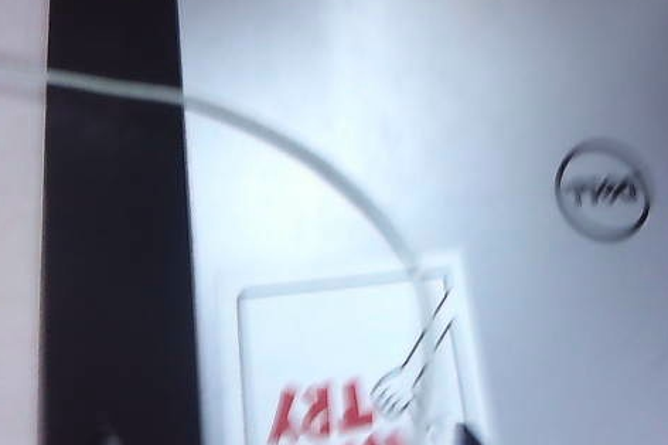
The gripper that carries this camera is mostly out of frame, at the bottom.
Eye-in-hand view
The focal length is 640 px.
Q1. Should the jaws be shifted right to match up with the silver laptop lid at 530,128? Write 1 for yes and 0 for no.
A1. 1

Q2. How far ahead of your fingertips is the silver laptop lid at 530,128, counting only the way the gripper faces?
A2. Around 0.175 m.

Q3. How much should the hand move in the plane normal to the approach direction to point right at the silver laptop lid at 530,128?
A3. Right by 0.077 m, down by 0.037 m.

